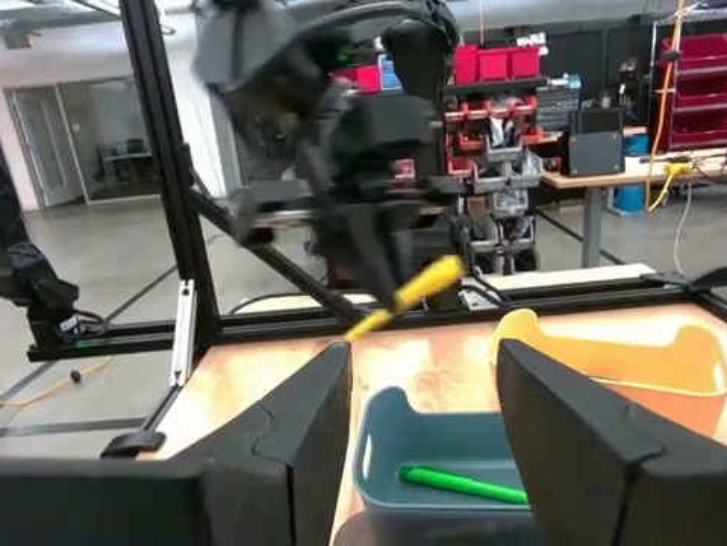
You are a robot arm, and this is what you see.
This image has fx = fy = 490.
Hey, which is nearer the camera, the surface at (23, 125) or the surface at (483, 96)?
surface at (483, 96)
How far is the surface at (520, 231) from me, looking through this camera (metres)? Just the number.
2.28
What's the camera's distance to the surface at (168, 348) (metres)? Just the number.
0.74
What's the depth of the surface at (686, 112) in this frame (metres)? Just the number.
3.99
